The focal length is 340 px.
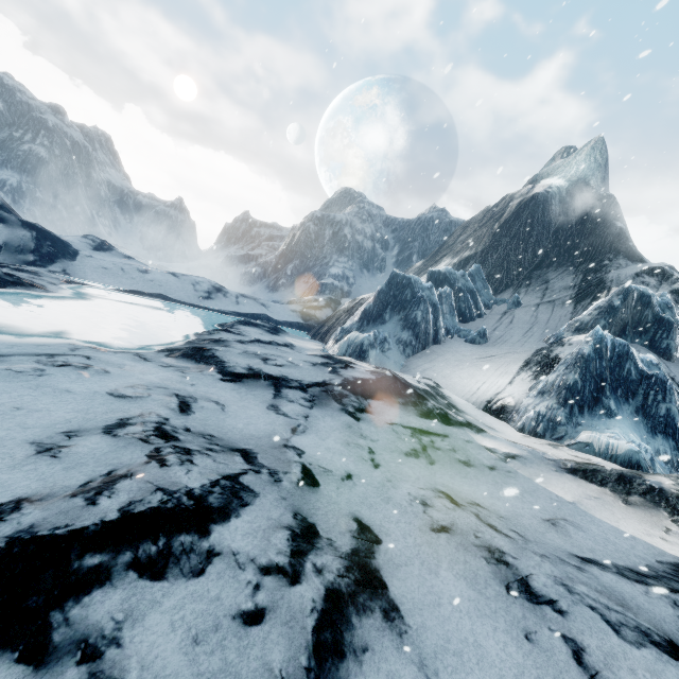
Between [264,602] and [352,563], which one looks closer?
[264,602]

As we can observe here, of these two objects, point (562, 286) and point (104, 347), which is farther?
point (562, 286)

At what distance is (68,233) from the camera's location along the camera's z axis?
6525cm

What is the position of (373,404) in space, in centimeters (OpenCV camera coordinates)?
(119, 224, 1167)

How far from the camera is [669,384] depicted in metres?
16.1

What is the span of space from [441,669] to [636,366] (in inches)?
779

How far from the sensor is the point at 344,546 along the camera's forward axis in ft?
15.4

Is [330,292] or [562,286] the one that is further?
[330,292]

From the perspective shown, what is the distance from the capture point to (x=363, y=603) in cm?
394

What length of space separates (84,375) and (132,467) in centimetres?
485

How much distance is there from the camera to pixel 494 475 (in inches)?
362

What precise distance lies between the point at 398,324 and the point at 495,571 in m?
21.2

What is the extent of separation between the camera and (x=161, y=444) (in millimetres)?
5566

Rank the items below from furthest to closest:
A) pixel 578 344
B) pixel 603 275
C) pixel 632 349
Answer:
pixel 603 275 > pixel 578 344 > pixel 632 349

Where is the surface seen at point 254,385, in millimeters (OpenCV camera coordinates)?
(-2734, 1477, 10867)

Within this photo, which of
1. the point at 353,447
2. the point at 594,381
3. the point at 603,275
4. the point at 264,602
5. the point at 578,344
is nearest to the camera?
the point at 264,602

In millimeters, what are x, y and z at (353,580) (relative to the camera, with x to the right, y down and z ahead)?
(176, 2974, 4184)

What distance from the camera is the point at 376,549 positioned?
4996 millimetres

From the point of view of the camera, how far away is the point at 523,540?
616 centimetres

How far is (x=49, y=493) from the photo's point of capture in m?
3.91

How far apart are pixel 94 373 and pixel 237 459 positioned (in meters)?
5.19

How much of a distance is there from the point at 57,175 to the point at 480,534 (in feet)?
299

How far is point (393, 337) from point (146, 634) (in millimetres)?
22604
